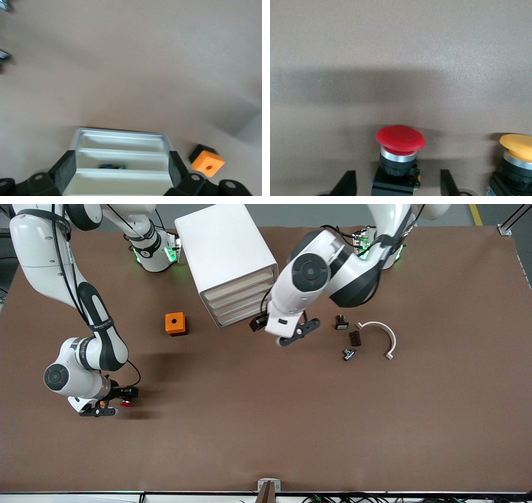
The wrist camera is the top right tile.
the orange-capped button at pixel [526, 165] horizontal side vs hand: right
